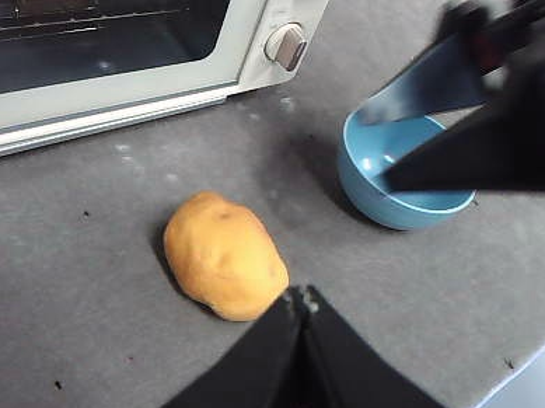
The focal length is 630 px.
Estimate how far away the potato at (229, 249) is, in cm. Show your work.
True size: about 6.8 cm
Opposite edges: (189, 295), (257, 219)
Size in the image = sqrt((257 - 189)^2 + (295 - 219)^2) = 102 px
Depth = focal length * true size / size in the image = 630 * 6.8 / 102 = 42.0 cm
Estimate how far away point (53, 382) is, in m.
0.36
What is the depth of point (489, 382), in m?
0.47
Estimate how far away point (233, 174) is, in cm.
51.2
